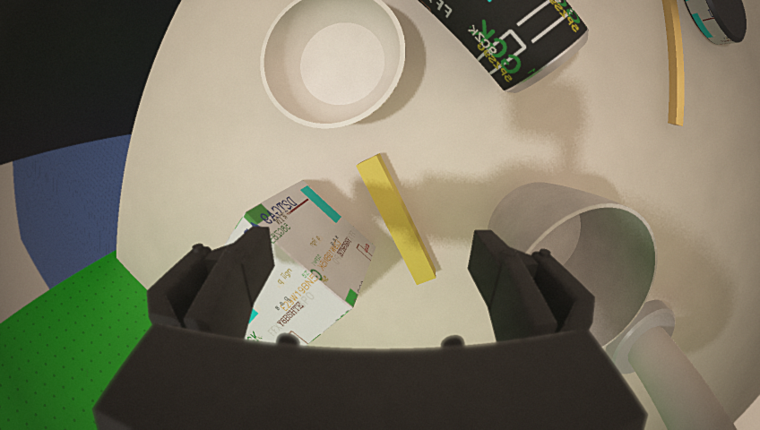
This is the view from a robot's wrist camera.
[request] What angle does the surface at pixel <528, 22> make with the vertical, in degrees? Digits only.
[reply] 72
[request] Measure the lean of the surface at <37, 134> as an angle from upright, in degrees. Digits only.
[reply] 0
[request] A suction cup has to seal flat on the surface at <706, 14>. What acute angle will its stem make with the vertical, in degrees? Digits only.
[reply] 89
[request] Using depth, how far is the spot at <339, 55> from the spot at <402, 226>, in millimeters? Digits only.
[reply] 123
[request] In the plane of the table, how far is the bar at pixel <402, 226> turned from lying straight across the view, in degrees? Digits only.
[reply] 63
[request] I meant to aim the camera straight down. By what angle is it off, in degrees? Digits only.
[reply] 20
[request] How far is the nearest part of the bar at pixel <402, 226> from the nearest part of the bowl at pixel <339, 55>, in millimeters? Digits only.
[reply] 26
